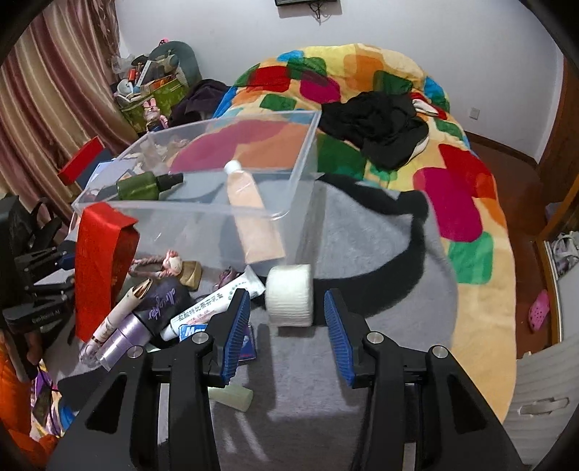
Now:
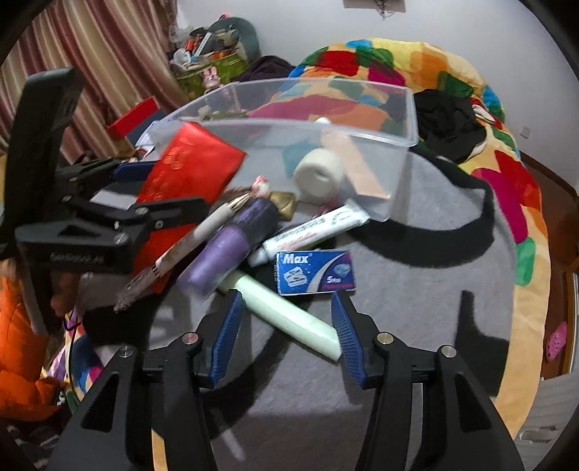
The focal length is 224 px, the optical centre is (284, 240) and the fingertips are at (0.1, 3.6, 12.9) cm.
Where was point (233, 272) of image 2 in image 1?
[145, 347]
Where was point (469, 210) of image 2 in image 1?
[392, 243]
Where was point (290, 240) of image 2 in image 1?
[192, 318]
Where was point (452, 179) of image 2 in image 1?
[373, 207]
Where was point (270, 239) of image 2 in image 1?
[175, 317]
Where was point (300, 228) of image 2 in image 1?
[200, 305]
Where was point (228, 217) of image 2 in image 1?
[136, 306]
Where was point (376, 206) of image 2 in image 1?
[275, 268]
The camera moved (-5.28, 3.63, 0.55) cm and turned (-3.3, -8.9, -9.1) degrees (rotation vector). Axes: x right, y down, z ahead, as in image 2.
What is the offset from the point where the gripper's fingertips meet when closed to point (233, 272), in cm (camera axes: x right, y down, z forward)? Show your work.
In image 1: (145, 347)
Lens distortion: too large to triangulate
Depth by eye ≈ 13.5 cm
Right of the camera = (x - centre x) * depth / focal length = (233 - 284) * 13.5 / 224 = -3.1 cm
Down from the camera = (y - centre y) * depth / focal length = (272 - 240) * 13.5 / 224 = 1.9 cm
From the fingertips = (right, down, depth) - fingertips = (-3.1, 1.9, 13.5) - (0.1, 3.6, 12.9) = (-3.2, -1.7, 0.6) cm
Between the fingers? maybe
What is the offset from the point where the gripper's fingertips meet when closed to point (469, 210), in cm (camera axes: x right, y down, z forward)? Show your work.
In image 1: (392, 243)
Lens distortion: too large to triangulate
Depth by eye ≈ 15.0 cm
Right of the camera ≈ 16.8 cm
Down from the camera ≈ -2.7 cm
From the fingertips = (right, down, depth) - fingertips = (16.8, -2.7, 15.0) - (0.1, 3.6, 12.9) = (16.7, -6.3, 2.1) cm
Between the fingers? no
